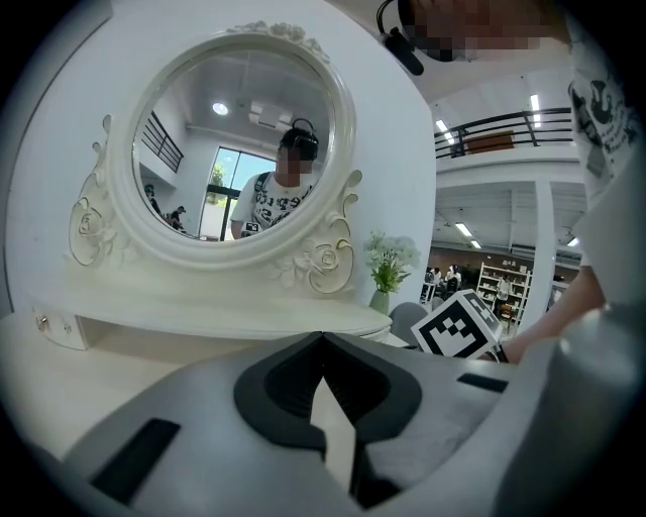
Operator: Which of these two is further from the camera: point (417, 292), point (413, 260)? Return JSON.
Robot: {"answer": "point (417, 292)"}
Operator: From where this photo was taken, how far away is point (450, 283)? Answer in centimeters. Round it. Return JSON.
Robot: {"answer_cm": 345}
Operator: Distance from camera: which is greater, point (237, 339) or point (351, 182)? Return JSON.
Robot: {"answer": "point (351, 182)"}
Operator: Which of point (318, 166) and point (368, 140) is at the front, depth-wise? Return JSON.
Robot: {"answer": "point (318, 166)"}
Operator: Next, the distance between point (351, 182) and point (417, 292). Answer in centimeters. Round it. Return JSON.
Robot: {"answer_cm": 66}
